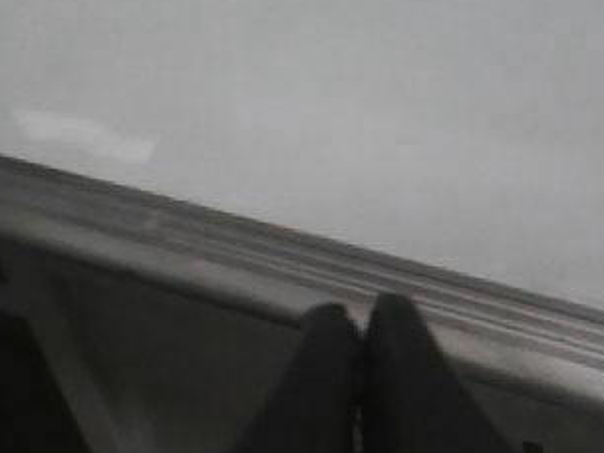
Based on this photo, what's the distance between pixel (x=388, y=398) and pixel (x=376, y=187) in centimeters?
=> 13.5 centimeters
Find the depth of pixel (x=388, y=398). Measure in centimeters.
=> 9.2 centimeters
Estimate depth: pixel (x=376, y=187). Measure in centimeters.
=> 22.5 centimeters
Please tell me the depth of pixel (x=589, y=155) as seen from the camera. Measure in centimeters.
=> 20.6 centimeters
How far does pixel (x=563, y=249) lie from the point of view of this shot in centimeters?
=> 20.9 centimeters
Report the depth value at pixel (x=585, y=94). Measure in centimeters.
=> 20.6 centimeters
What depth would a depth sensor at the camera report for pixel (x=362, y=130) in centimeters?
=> 22.6 centimeters
